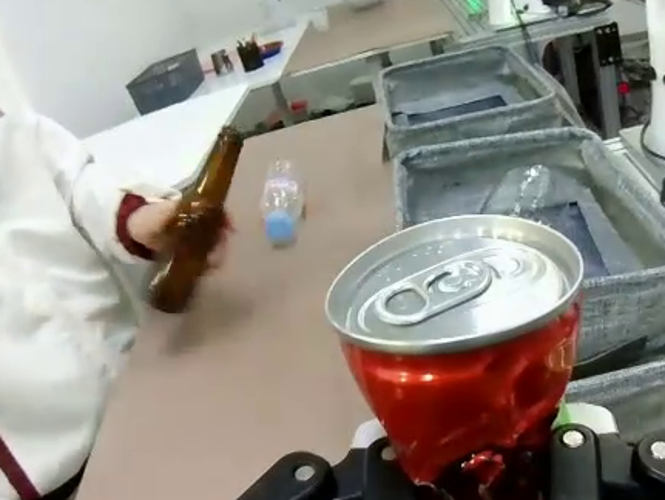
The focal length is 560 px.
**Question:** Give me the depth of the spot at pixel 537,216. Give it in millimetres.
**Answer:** 557 mm

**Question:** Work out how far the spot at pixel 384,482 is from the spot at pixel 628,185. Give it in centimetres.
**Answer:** 44.5 cm

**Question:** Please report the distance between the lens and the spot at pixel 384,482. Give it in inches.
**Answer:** 4.0 in

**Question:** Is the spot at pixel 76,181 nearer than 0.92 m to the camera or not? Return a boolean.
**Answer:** true

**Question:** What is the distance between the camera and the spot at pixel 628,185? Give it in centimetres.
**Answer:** 45.2 cm

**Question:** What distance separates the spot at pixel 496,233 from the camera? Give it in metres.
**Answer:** 0.123 m

